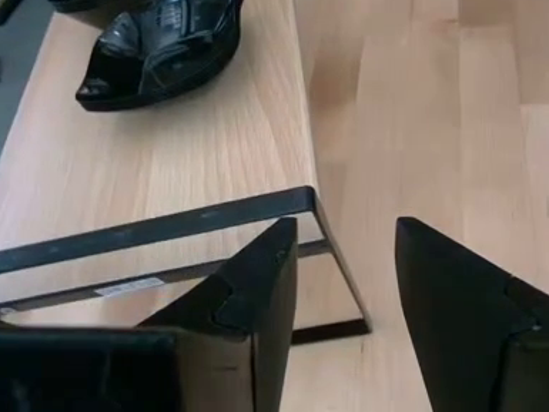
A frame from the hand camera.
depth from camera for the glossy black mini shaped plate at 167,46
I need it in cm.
Its depth is about 26.4 centimeters.
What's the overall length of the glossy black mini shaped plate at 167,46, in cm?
I'd say 9.5 centimeters.
